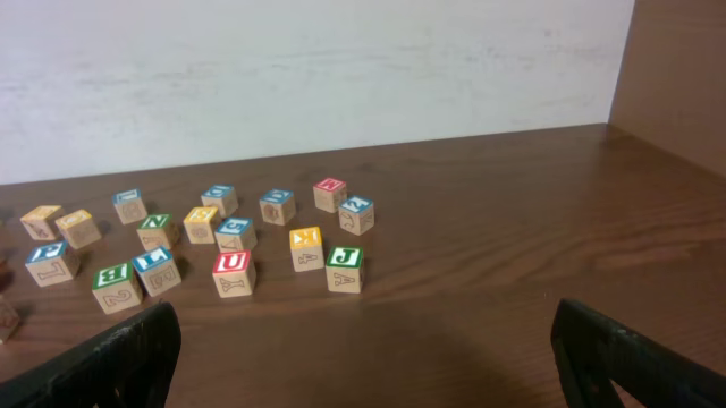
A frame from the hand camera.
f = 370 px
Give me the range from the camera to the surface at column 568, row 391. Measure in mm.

88mm, roughly.

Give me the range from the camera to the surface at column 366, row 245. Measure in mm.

392mm, roughly.

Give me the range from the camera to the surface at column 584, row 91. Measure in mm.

630mm, roughly.

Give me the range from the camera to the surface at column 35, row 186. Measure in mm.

571mm, roughly.

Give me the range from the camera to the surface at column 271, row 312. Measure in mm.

320mm, roughly.

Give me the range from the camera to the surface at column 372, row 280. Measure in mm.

345mm, roughly.

